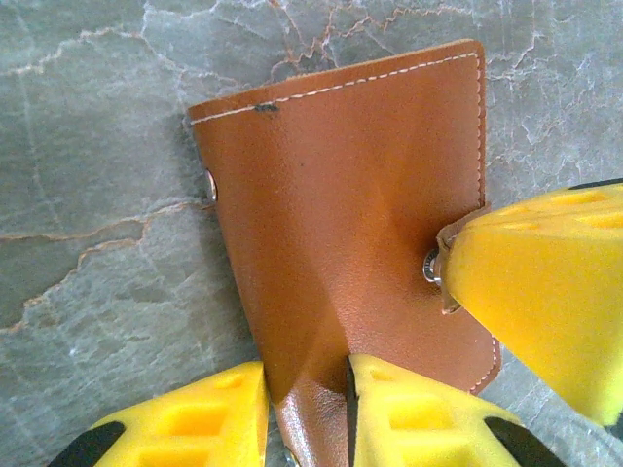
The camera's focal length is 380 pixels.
Distance between end-effector fingertips and the small metal snap at (429, 264)? Tell me briefly.
Answer:
4.2 centimetres in a straight line.
